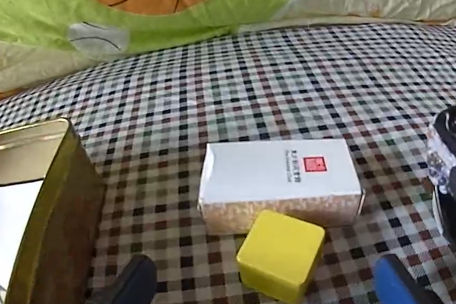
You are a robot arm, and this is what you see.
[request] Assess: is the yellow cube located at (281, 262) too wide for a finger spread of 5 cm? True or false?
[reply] False.
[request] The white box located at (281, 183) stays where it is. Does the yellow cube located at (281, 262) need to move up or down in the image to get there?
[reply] Up.
